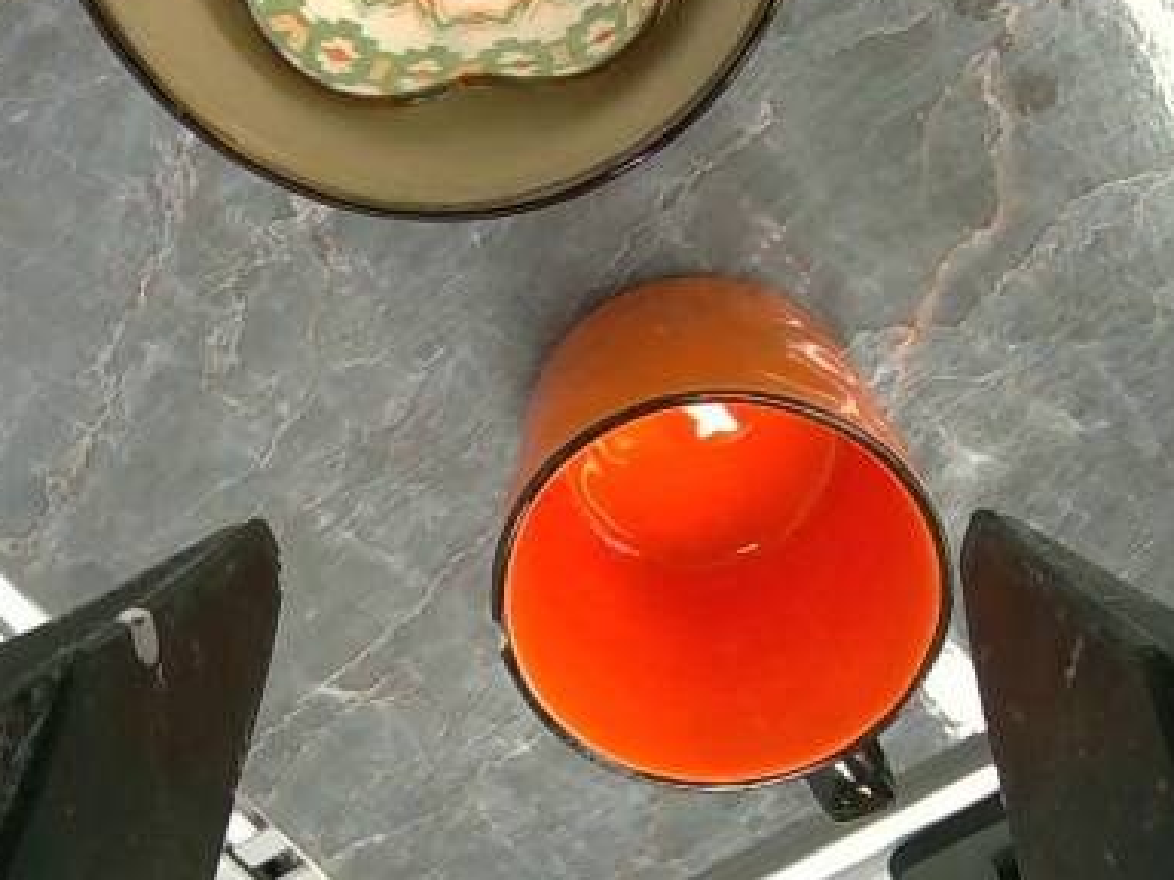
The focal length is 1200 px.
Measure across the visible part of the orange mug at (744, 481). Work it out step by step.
Real size ~ 11.0 cm
Opposite edges: (679, 783), (784, 299)
Apparent size = sqrt((784 - 679)**2 + (783 - 299)**2) = 495 px
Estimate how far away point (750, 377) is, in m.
0.219
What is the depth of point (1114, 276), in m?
0.295
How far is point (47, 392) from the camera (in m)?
0.299
